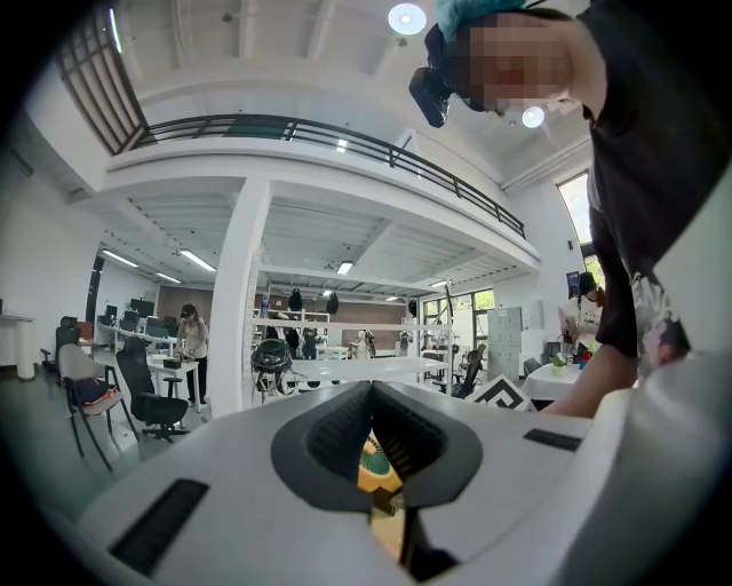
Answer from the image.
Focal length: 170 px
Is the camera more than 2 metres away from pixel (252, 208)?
nope
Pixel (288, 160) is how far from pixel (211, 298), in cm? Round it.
About 613 centimetres, straight-line.
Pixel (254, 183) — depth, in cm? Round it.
The depth is 120 centimetres.
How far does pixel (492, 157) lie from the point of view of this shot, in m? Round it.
About 3.15 metres.
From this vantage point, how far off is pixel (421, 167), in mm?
The camera is 2261 millimetres from pixel (421, 167).
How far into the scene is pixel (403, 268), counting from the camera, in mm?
It's 4204 millimetres away.
